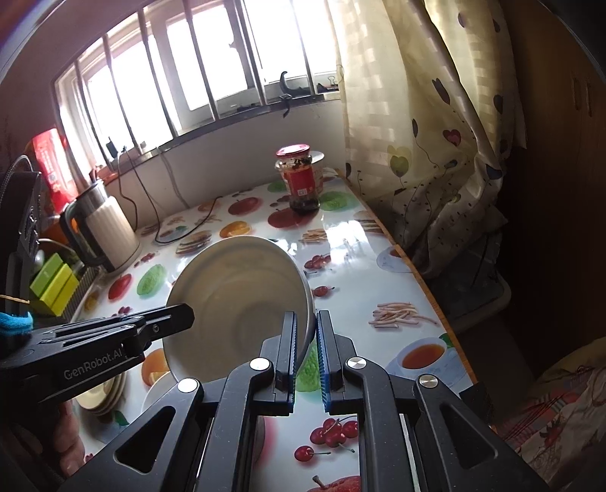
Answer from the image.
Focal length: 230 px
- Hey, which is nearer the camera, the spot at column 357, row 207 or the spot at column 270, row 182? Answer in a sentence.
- The spot at column 357, row 207 is nearer.
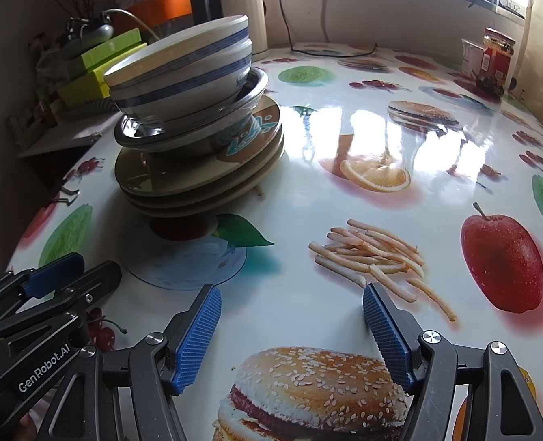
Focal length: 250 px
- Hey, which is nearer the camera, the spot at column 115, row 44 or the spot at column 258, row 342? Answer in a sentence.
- The spot at column 258, row 342 is nearer.
